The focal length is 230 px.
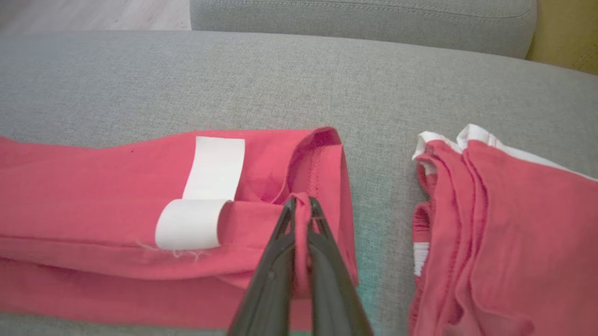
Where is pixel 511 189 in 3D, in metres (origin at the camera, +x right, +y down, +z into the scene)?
(0.108, 0.001, 0.114)

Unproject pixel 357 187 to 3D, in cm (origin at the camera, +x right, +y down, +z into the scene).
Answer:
(4.0, 0.1, 15.9)

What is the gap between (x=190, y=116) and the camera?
19.4cm

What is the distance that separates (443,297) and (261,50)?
25.6cm

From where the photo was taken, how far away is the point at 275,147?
13.0 centimetres

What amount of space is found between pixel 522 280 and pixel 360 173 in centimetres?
9.9

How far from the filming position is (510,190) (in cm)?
11.4

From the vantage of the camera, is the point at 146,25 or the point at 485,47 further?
the point at 146,25

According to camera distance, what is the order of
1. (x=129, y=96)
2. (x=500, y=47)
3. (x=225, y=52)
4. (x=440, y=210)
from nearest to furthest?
(x=440, y=210)
(x=129, y=96)
(x=225, y=52)
(x=500, y=47)

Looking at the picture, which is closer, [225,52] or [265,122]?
[265,122]

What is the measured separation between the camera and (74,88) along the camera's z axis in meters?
0.228

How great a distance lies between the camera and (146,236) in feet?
0.317

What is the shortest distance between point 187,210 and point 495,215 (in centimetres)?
13.4

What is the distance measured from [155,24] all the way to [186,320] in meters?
1.164

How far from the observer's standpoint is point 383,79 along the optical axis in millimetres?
205

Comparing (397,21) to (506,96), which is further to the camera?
(397,21)

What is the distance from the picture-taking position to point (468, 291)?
0.286ft

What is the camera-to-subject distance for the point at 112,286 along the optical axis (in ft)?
0.440

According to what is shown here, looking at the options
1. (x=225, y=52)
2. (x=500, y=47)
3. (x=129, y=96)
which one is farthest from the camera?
(x=500, y=47)

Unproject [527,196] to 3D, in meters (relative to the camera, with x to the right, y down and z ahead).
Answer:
(0.117, 0.005, 0.114)

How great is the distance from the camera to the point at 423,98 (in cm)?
19.2

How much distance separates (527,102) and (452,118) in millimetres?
77

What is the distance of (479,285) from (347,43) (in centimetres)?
24.9
